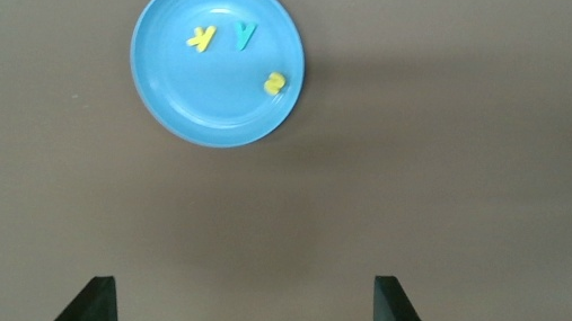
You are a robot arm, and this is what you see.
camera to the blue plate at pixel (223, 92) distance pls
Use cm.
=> Roughly 51.8 cm
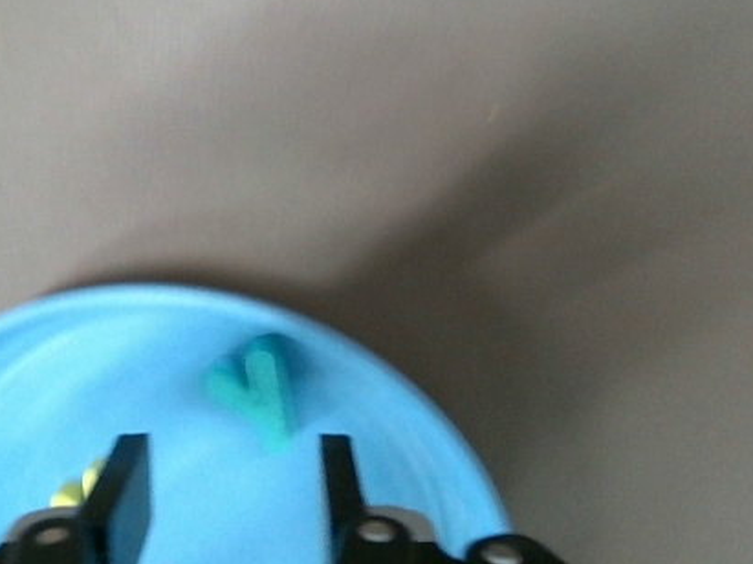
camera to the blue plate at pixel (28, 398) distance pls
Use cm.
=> Roughly 21.6 cm
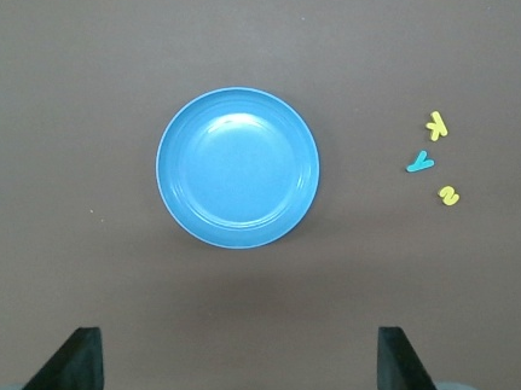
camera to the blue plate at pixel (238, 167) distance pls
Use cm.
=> Roughly 58.7 cm
